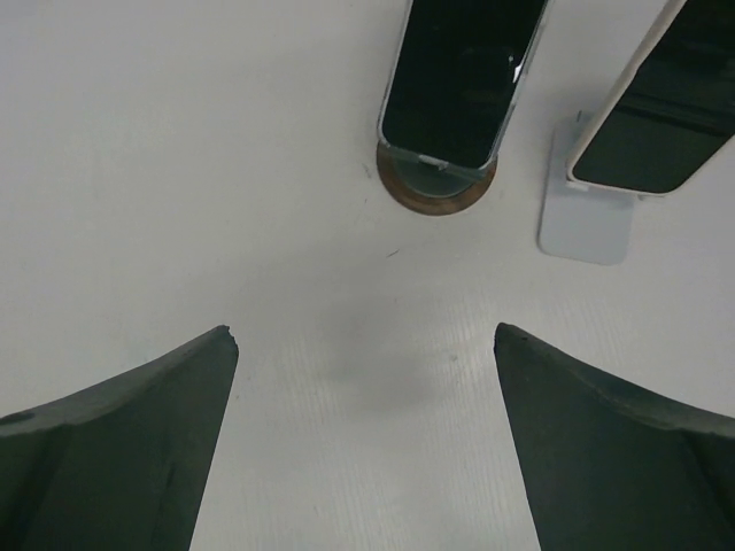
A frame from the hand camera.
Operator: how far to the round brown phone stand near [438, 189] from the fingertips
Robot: Around 21.5 centimetres
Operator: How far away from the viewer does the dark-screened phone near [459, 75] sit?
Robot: Around 25.2 centimetres
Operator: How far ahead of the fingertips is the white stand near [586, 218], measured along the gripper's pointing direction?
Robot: Around 17.0 centimetres
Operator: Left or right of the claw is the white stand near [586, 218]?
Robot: Right
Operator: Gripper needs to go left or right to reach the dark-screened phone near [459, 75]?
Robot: Right
